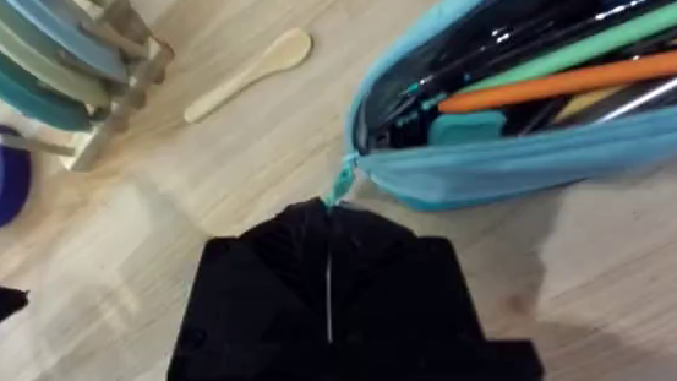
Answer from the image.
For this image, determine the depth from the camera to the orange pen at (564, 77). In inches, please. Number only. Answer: 8.3
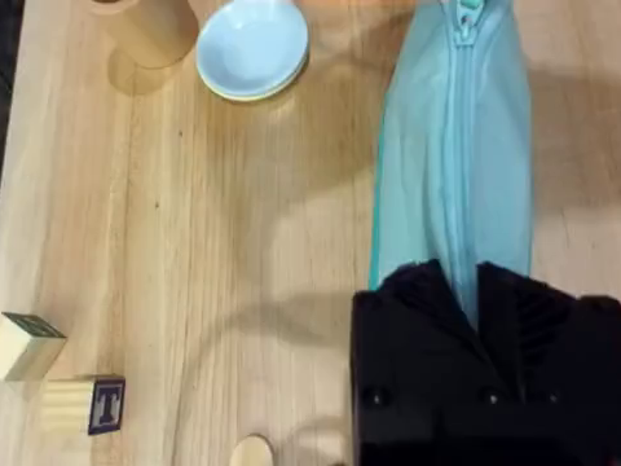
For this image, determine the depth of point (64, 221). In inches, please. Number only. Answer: 13.2
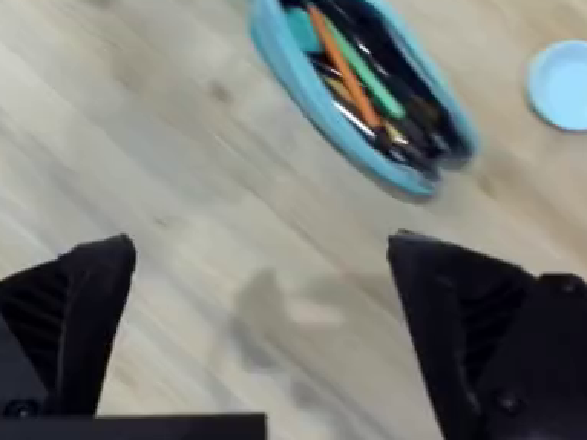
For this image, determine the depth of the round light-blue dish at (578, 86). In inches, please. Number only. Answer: 19.9
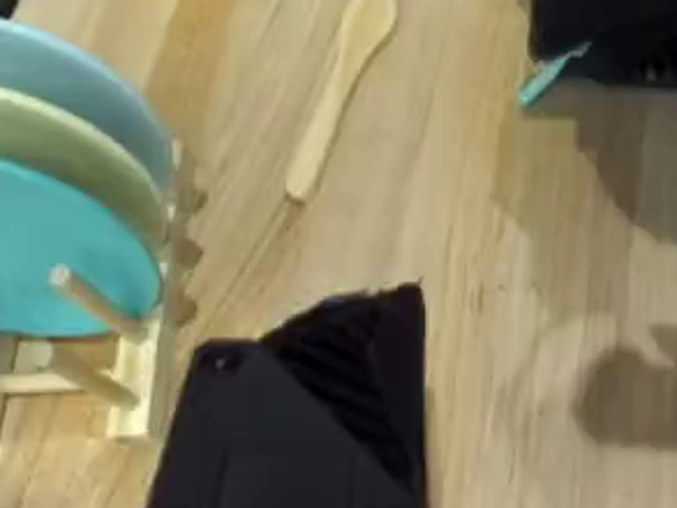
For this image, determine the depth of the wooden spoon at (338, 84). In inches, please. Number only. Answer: 14.8
